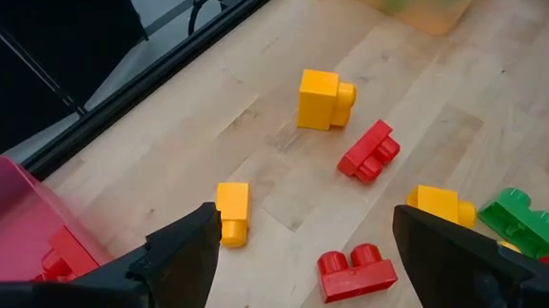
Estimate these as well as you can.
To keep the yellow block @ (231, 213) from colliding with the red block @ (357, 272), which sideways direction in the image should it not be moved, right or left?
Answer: right
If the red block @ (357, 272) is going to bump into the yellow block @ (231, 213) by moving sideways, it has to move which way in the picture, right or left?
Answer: left
